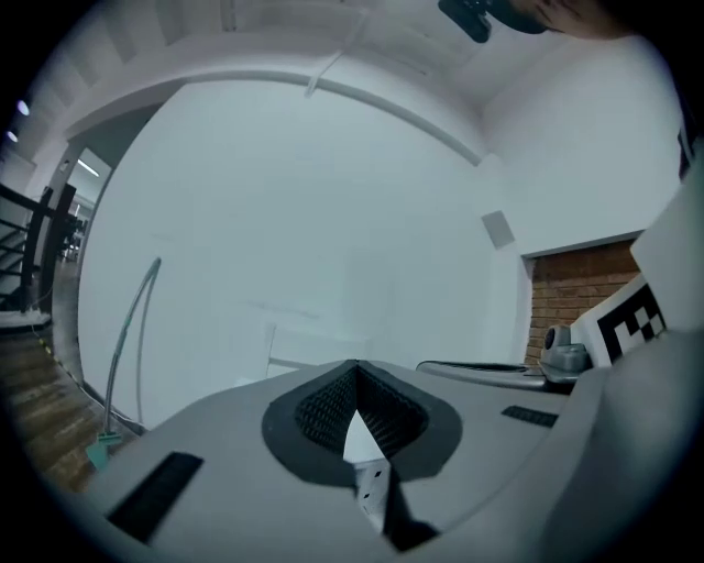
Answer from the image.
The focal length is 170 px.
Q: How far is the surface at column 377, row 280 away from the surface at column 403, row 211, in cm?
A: 33.7
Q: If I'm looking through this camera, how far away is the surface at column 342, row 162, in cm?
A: 62.7
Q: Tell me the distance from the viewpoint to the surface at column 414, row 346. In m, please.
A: 0.663
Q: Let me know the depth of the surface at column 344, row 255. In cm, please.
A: 60.5
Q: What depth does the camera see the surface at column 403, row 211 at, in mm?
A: 690
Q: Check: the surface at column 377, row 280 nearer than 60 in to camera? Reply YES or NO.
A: YES
